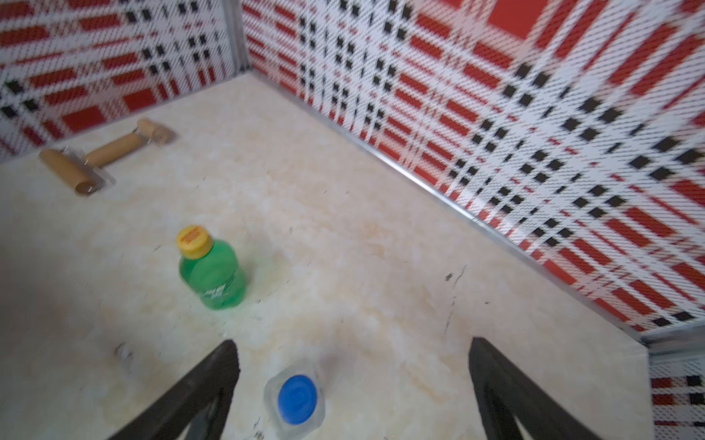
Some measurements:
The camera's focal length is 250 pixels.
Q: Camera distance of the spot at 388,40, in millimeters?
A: 496
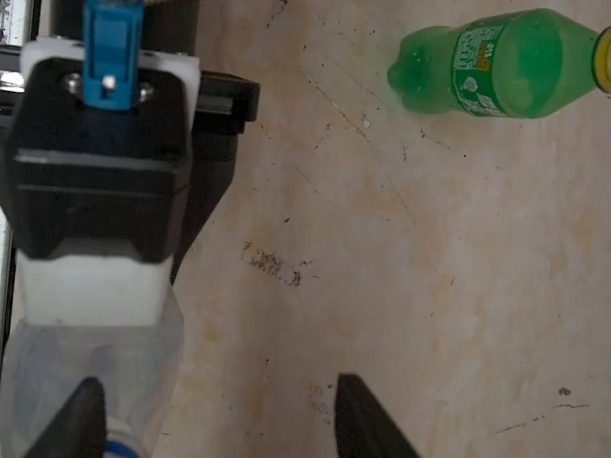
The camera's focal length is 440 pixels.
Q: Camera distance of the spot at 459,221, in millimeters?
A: 441
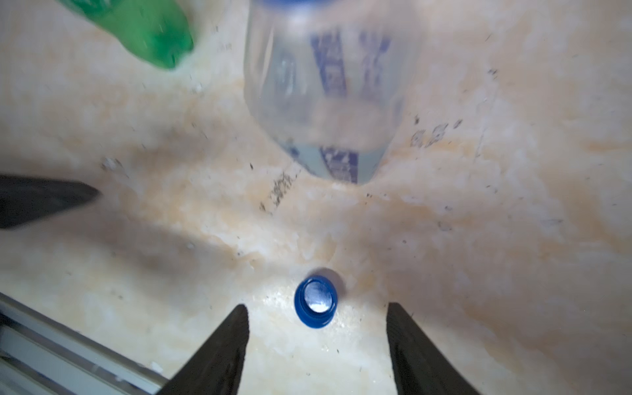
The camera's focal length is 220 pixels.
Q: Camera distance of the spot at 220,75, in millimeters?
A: 216
